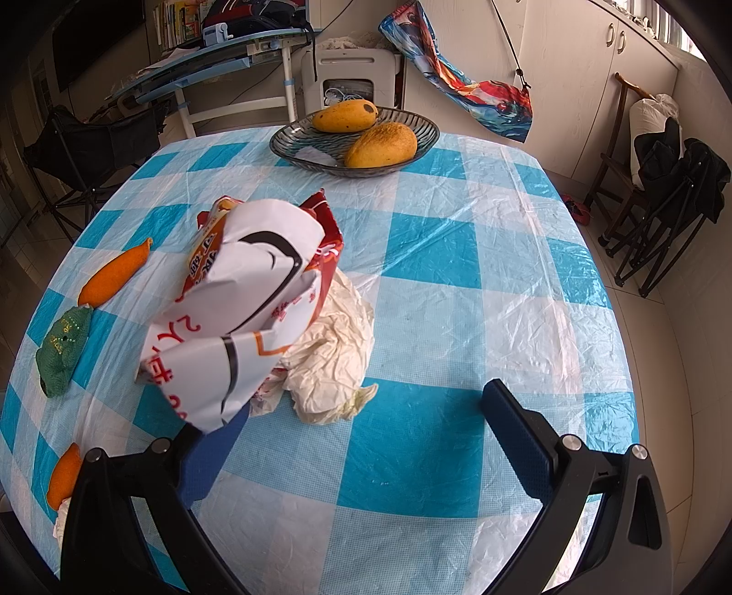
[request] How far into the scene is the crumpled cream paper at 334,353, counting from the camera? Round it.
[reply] 10 centimeters
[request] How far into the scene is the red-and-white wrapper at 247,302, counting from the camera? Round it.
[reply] 6 centimeters
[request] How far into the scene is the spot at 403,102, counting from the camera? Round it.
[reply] 84 centimeters
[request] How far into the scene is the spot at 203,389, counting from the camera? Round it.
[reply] 5 centimeters
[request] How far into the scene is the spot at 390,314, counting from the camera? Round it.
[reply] 13 centimeters
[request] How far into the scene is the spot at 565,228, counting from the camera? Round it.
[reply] 17 centimeters
